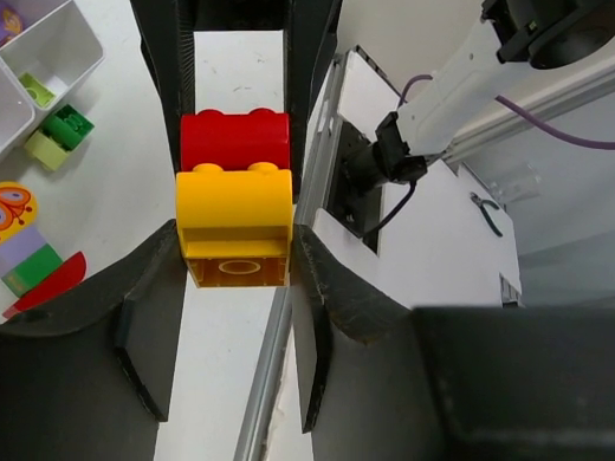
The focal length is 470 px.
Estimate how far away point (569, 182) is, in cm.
106.5
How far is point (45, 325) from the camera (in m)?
0.068
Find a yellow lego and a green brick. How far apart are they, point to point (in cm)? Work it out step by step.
Yellow lego: at (233, 213), depth ≈ 12.7 cm
Green brick: at (44, 263), depth ≈ 34.3 cm
Difference across the image ≈ 15.9 cm
Depth difference = 34.3 - 12.7 = 21.6 cm
Total distance = √(difference across the image² + depth difference²) = √(15.9² + 21.6²) = 26.8 cm
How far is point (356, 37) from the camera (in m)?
0.884
